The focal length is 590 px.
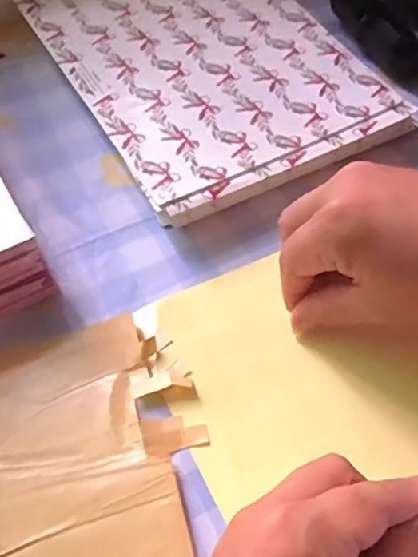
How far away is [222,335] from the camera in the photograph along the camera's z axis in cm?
31.3

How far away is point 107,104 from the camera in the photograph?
1.298ft

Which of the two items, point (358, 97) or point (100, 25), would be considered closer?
point (358, 97)

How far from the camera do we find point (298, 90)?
15.43 inches

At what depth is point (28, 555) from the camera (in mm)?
256

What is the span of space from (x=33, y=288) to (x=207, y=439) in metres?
0.128

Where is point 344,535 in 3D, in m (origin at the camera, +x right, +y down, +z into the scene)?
(0.044, 0.084, 0.185)

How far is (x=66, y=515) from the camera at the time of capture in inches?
10.42

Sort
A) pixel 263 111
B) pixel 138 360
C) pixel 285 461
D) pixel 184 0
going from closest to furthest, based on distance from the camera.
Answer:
pixel 285 461 < pixel 138 360 < pixel 263 111 < pixel 184 0

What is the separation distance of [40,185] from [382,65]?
0.832ft

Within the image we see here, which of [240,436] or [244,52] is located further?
[244,52]

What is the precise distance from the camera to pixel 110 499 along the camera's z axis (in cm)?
26.7

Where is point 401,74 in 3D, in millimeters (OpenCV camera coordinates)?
(138, -146, 422)

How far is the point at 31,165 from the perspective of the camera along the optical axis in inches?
16.04

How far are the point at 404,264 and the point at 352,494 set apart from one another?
3.82 inches

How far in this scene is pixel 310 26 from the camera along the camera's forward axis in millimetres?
431

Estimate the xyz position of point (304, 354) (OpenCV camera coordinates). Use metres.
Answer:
(0.050, 0.040, 0.304)

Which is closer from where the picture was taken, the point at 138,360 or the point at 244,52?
the point at 138,360

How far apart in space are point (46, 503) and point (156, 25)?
336mm

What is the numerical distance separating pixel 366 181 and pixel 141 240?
0.154 metres

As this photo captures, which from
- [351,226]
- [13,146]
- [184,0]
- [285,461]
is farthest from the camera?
[184,0]

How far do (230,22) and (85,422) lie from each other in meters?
0.306

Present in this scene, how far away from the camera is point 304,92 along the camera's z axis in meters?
0.389
